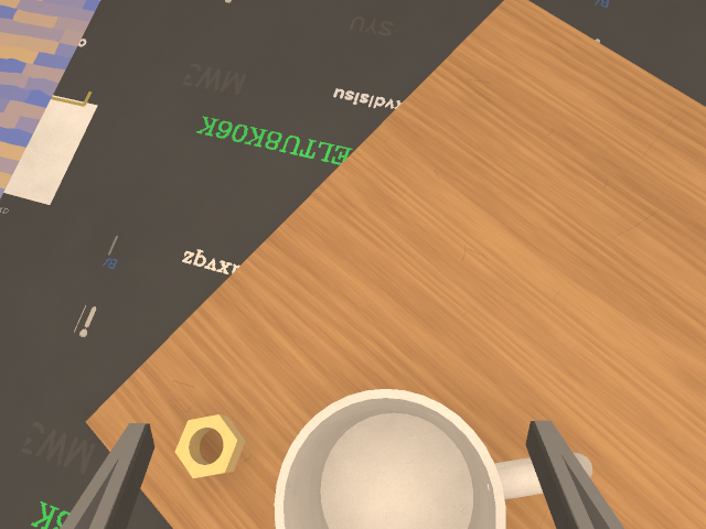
Range to the mug @ column 396, row 468 in m? Digits only.
0.260
camera to the spot at pixel column 414, row 2 distance pls
In m, please. Digits only.
0.343
How far apart, point to point, are the nut @ column 194, row 439 and the mug @ column 396, row 468 in m? Digits only.
0.094
What is the true 3D distance from the spot at pixel column 426, row 263 to the spot at pixel column 191, row 436 in m? Digits only.
0.139
What's the distance from my viewpoint to the spot at pixel column 284, row 19 in m? Digits only.
0.350
what is distance of the nut @ column 194, row 439 to the camera
In m, please. Digits only.
0.268
